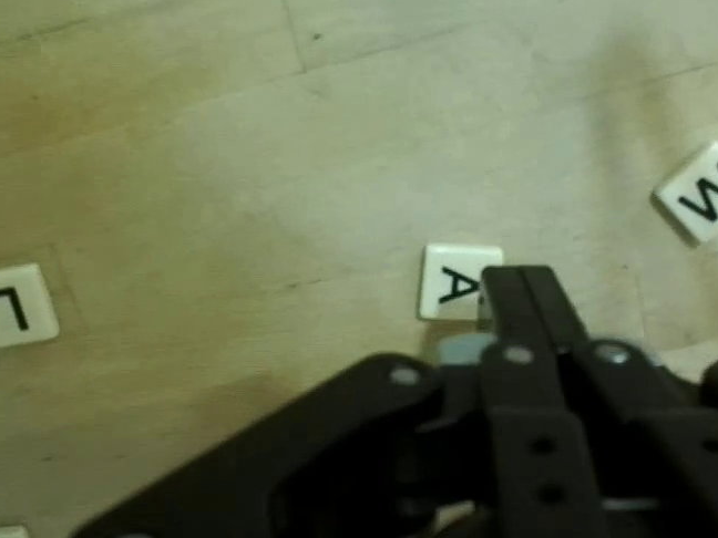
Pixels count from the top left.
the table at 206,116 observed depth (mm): 186
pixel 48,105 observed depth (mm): 183
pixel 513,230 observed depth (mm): 199
